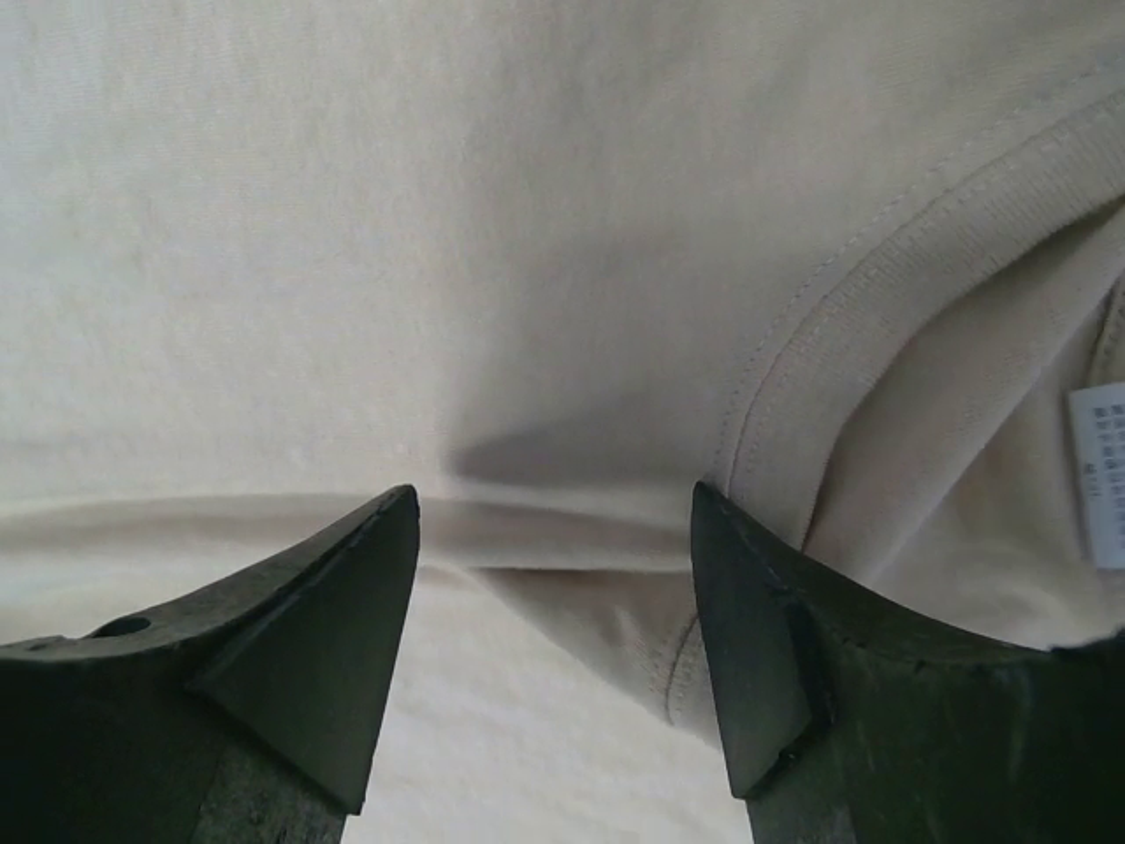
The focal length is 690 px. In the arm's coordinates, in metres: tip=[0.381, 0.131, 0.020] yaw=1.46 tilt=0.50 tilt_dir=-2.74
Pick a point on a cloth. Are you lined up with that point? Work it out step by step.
Cloth: pixel (540, 262)
Where the gripper would land: (558, 491)
Offset right in the picture ≈ -0.003 m
Offset up in the picture ≈ 0.051 m
Picture right, in the arm's axes = (cos(yaw), sin(yaw)) = (cos(1.46), sin(1.46)) = (0.111, 0.994)
Picture up, in the arm's axes = (-sin(yaw), cos(yaw)) = (-0.994, 0.111)
Move = offset right · picture right + offset up · picture up = -0.003 · (0.111, 0.994) + 0.051 · (-0.994, 0.111) = (-0.051, 0.003) m
Target = tip + move = (0.381, 0.131) + (-0.051, 0.003) = (0.330, 0.134) m
Length of the move = √((-0.051)² + 0.003²) = 0.051 m
Lined up (within 0.02 m)? 0.051 ≥ 0.02, so no
